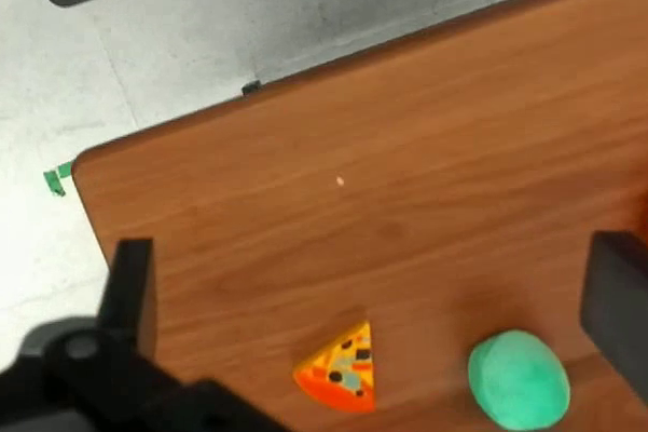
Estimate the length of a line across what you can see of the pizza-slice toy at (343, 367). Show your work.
Actual size: about 5.9 cm
Edges: (294, 370), (373, 366)
Apparent size = sqrt((373 - 294)^2 + (370 - 366)^2) = 79 px
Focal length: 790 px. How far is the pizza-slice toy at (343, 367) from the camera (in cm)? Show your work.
Distance = focal length * actual size / apparent size = 790 * 5.9 / 79 = 59.0 cm
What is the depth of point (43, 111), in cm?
142.0
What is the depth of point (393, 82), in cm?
55.5
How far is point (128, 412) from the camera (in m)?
0.096
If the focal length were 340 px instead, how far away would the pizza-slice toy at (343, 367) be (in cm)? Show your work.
Distance = focal length * actual size / apparent size = 340 * 5.9 / 79 = 25.4 cm
